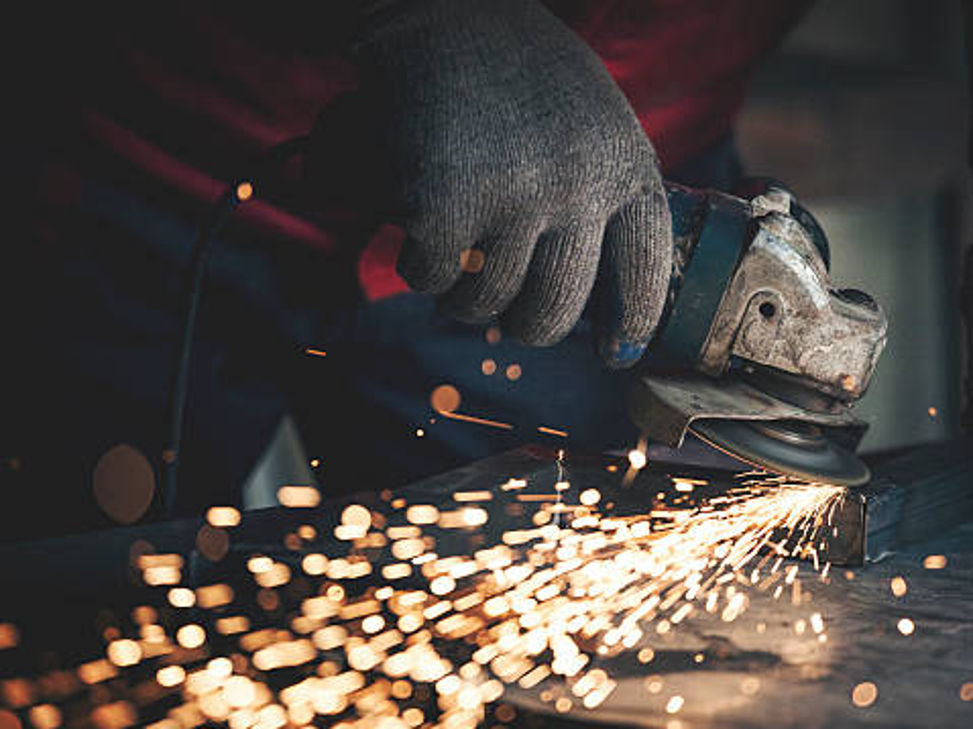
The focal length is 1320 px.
In this photo, does the grinding disc lie less than 30 cm from the point the shot was taken from? True or false?
false
What's the front-to-back distance from point [229, 624] to the black cable at pixel [194, 304], relative to the camera? No need to be exact.
about 13 cm
What's the depth to the angle grinder? No need to be exact.
about 72 cm
Work out how far point [910, 534] is from the camera's viewpoint. No need to be exact.
about 83 cm
How far is point [161, 681] from me, looking through this camera? No need to be exact.
about 61 cm
